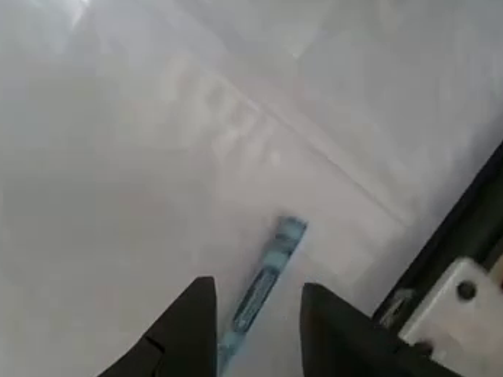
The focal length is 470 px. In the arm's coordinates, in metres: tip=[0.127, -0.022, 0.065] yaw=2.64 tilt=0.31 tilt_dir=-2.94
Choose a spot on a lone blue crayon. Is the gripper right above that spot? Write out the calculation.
Lone blue crayon: at (258, 293)
Where the gripper would land: (204, 247)
Offset right in the picture ≈ 0.022 m
Offset up in the picture ≈ -0.019 m
Picture right, in the arm's axes = (cos(yaw), sin(yaw)) = (cos(2.64), sin(2.64)) = (-0.877, 0.481)
Picture up, in the arm's axes = (-sin(yaw), cos(yaw)) = (-0.481, -0.877)
Move = offset right · picture right + offset up · picture up = 0.022 · (-0.877, 0.481) + (-0.019) · (-0.481, -0.877) = (-0.010, 0.027) m
Target = tip + move = (0.127, -0.022) + (-0.010, 0.027) = (0.117, 0.005) m
Length of the move = √((-0.010)² + 0.027²) = 0.029 m
Lined up (within 0.02 m)? 0.029 ≥ 0.02, so no
